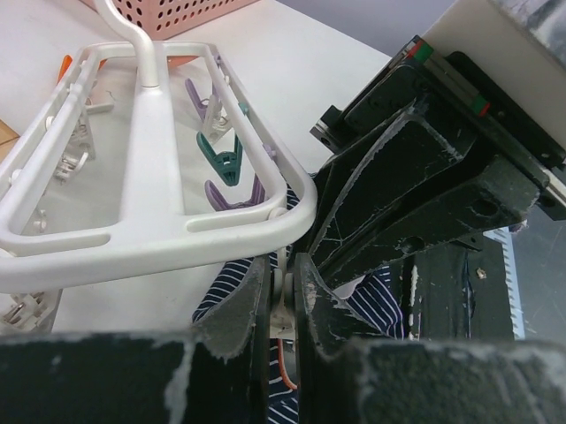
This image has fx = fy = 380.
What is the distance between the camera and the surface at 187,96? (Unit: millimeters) Estimated at 421 mm.
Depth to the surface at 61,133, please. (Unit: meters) About 0.204 m from the camera.
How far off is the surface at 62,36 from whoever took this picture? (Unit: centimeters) Approximately 42.2 cm.
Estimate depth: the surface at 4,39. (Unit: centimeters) About 39.4 cm.
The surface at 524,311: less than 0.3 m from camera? nope
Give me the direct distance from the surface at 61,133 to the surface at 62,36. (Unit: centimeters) Around 29.5 cm, point to point.
